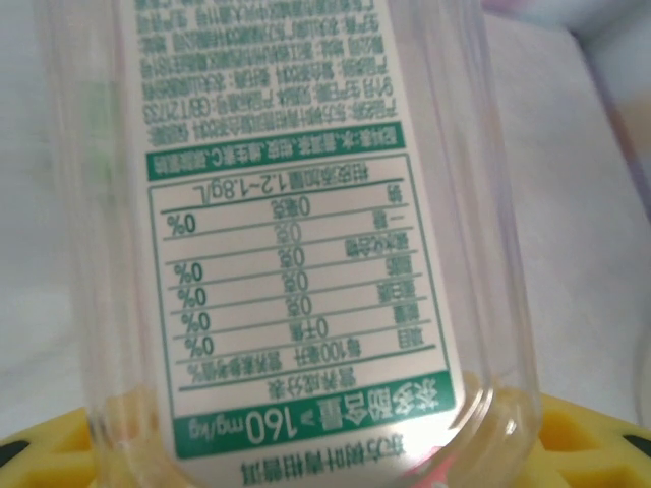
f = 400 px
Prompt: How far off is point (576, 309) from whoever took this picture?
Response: It's about 409 millimetres away.

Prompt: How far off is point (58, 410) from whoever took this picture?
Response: It's about 211 millimetres away.

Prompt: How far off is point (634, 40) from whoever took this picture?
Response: It's about 583 millimetres away.

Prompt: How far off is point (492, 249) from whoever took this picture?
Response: It's about 381 millimetres away.

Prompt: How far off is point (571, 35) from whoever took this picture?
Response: It's about 589 millimetres away.

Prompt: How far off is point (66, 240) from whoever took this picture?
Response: It's about 236 millimetres away.

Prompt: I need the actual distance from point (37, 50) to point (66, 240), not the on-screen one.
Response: It's about 133 millimetres.

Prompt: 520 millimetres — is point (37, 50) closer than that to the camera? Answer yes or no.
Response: Yes.

